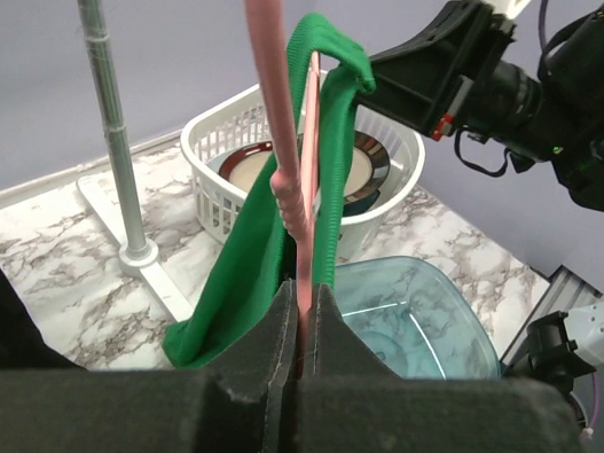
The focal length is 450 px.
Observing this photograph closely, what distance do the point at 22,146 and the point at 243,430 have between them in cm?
81.4

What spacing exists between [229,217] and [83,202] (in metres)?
0.26

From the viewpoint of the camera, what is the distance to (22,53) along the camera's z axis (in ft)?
2.11

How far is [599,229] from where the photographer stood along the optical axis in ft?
2.59

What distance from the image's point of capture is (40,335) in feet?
1.86

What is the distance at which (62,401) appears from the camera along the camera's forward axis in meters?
0.03

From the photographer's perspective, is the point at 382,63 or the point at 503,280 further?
the point at 503,280

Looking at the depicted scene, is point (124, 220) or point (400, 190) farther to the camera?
point (400, 190)

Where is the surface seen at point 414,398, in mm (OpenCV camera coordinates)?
(8, 12, 31)

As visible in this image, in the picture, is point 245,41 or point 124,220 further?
point 245,41

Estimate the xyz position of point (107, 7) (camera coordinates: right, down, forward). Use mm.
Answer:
(-289, -325, 684)

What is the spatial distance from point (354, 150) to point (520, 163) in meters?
0.45

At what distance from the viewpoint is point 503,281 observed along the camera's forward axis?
0.82 meters

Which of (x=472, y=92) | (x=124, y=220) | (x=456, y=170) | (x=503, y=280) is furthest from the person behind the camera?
(x=456, y=170)

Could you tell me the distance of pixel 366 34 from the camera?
95.4 centimetres

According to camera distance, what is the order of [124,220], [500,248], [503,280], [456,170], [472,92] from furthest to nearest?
[456,170]
[500,248]
[503,280]
[124,220]
[472,92]

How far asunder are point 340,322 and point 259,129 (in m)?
0.79

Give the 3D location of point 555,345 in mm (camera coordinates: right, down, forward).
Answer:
(335, 158, 569)

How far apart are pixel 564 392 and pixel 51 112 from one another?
0.87 m

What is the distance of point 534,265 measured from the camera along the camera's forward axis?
901 millimetres

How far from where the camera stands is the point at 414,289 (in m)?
0.71

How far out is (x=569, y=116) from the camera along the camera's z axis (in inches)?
13.77

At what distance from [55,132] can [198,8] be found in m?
0.32
